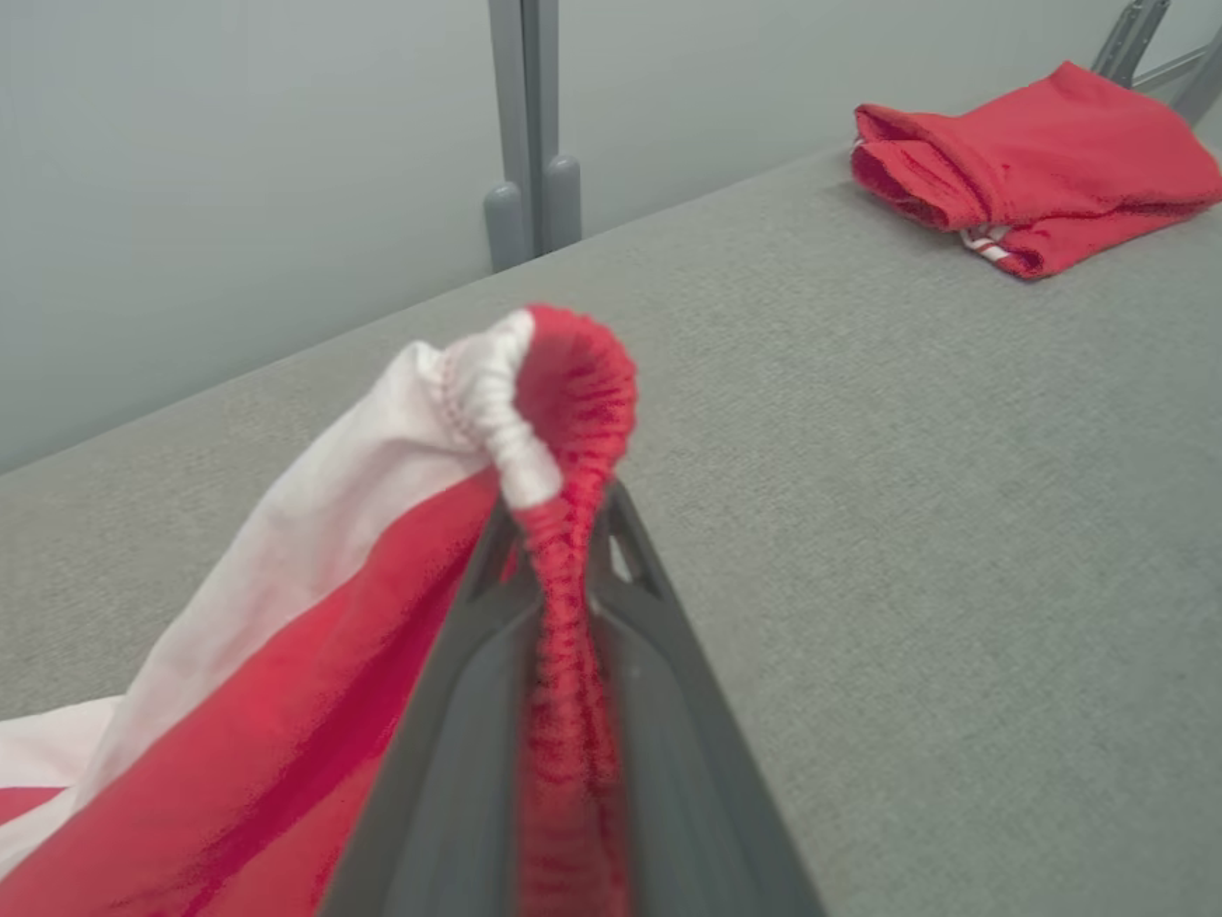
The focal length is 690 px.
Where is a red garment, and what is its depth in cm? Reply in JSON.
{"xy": [1068, 168], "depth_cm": 38.0}
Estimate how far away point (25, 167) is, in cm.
44.0
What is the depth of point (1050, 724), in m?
0.242
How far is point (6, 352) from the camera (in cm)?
51.6
